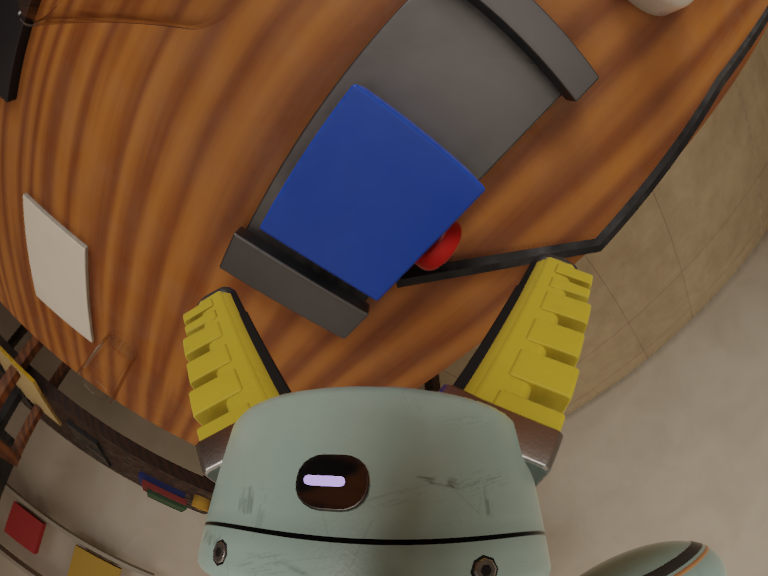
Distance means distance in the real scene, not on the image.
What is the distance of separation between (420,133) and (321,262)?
0.10 meters

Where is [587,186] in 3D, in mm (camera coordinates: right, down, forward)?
(174, -87, 213)

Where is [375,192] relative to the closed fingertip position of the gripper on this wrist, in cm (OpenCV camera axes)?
(-0.4, -5.6, 4.1)

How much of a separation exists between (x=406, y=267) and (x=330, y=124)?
0.09m

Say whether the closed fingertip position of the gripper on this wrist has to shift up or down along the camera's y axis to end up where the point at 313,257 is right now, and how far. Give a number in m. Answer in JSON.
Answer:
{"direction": "up", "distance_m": 0.024}

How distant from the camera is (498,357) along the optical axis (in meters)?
0.07

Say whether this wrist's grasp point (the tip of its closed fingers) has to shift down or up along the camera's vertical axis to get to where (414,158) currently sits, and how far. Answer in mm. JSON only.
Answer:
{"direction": "up", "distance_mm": 72}

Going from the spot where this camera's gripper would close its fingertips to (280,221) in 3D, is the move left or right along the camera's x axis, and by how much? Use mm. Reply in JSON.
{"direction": "left", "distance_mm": 59}

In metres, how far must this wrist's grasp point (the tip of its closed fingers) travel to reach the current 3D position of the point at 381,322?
0.19

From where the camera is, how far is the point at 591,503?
52.96 inches

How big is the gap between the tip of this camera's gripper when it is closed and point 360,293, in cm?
14.7

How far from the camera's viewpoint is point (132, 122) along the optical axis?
0.18 m

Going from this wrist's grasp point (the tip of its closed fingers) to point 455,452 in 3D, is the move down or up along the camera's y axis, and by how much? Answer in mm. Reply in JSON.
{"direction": "down", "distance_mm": 18}

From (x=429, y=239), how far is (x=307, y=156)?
8.3 cm

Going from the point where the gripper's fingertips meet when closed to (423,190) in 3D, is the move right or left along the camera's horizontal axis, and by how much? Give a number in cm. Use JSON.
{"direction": "right", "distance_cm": 2.2}

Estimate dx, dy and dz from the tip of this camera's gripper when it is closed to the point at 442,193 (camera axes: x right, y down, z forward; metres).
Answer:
(0.032, -0.056, 0.040)

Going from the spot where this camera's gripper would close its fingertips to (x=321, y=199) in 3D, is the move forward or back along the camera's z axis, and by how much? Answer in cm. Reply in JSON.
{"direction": "forward", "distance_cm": 4.3}

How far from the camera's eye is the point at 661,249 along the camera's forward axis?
1.07 metres

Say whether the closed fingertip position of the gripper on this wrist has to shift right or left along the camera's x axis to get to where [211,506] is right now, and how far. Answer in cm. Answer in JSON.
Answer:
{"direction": "left", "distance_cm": 2.9}

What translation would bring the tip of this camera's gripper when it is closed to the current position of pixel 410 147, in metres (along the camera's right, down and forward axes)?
(0.014, -0.076, 0.026)
